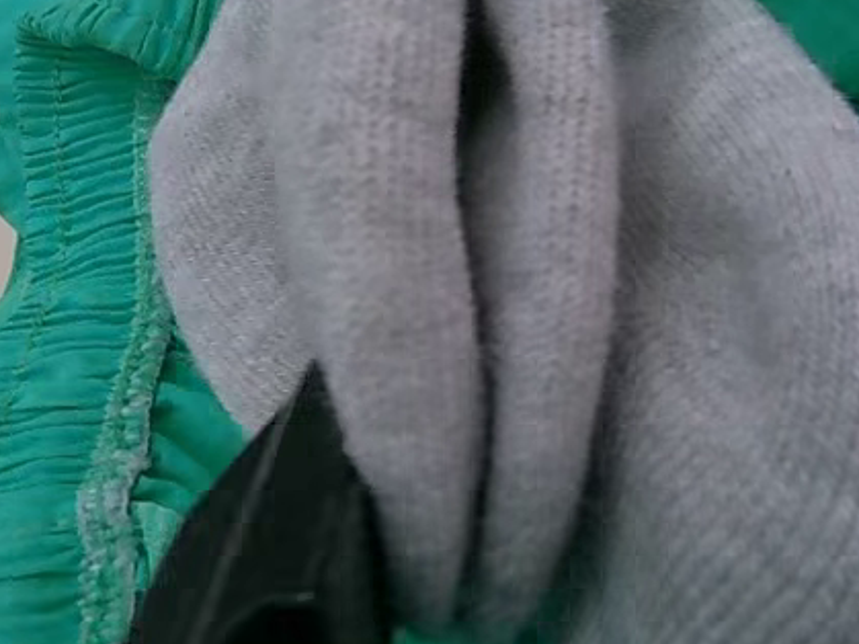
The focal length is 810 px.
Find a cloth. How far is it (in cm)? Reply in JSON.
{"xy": [767, 403], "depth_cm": 6.2}
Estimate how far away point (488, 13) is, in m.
0.074
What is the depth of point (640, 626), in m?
0.065
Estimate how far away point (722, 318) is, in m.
0.068
